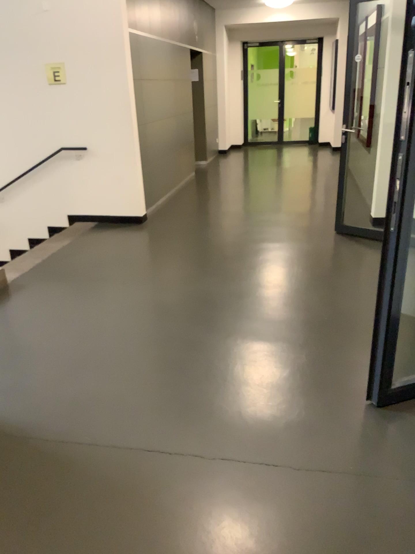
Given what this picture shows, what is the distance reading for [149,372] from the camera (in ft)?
8.60

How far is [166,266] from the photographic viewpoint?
4.21 m

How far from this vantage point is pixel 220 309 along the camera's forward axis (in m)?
3.34

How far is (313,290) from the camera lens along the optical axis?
3598 mm

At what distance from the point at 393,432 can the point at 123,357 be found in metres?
1.53

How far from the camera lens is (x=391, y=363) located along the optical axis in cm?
219

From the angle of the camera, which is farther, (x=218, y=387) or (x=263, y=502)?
(x=218, y=387)

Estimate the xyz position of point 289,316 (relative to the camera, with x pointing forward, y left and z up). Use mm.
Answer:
(3207, -577, -312)

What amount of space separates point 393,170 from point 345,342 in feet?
4.33

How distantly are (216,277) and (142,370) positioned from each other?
1.45 metres

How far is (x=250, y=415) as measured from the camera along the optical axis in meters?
2.23

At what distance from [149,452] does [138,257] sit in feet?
8.61

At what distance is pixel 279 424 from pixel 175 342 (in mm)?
977

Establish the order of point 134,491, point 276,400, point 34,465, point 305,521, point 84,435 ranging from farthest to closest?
1. point 276,400
2. point 84,435
3. point 34,465
4. point 134,491
5. point 305,521

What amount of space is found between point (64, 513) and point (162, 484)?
1.25ft

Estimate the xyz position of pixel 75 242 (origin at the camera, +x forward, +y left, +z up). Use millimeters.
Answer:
(4949, 1403, 305)

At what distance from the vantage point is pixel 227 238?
4922 millimetres

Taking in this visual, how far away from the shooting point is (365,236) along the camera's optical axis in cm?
469

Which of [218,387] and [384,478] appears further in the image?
[218,387]

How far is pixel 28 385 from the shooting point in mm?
2537

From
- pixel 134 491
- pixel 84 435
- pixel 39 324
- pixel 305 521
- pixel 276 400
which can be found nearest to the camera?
pixel 305 521

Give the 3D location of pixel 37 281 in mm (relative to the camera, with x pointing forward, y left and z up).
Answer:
(3996, 1469, -90)

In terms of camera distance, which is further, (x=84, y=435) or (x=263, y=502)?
(x=84, y=435)
